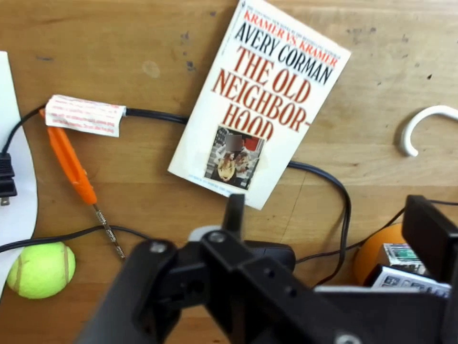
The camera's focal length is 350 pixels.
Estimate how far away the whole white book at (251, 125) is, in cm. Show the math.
Physical span ≈ 18.1 cm
Endpoints: (222, 194), (298, 20)
Span in the image = sqrt((298 - 222)^2 + (194 - 20)^2) = 190 px
Distance from the camera = focal length * physical span / span in the image = 350 * 18.1 / 190 = 33.3 cm
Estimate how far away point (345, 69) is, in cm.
33.7
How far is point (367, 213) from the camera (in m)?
0.42
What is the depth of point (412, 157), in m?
0.39
